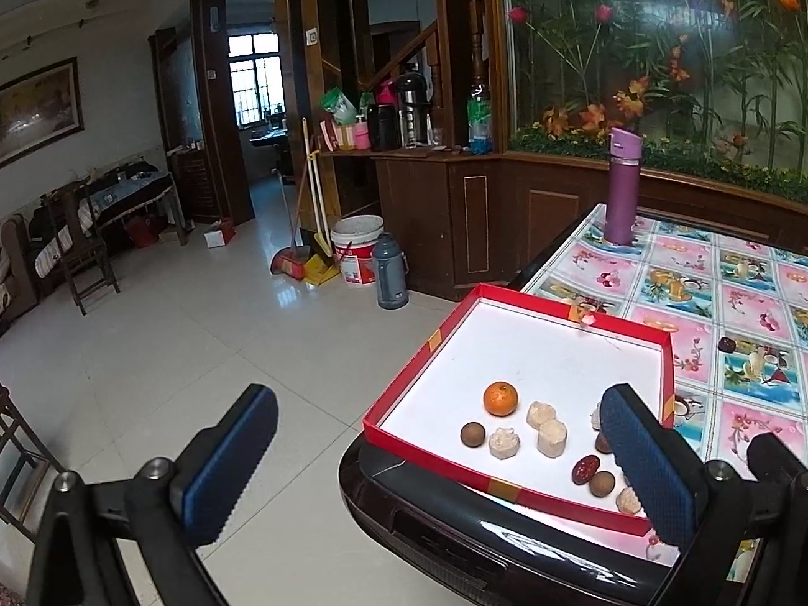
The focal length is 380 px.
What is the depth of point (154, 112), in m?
3.393
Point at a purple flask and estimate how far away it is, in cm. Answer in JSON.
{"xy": [626, 146], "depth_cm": 60.0}
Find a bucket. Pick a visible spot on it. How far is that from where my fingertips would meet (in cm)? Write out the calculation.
Where the fingertips would meet: at (436, 379), depth ≈ 13.1 cm
Bucket: at (353, 236), depth ≈ 197.5 cm
Ahead = object depth − fingertip depth = 197.5 − 13.1 = 184.4 cm
Right of the fingertips ≈ -44.0 cm
Down from the fingertips ≈ -26.4 cm
Straight-line distance = √(ahead² + right² + down²) = √(184.4² + (-44.0)² + (-26.4)²) = 191.4 cm
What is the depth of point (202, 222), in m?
3.518
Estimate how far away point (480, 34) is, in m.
1.554
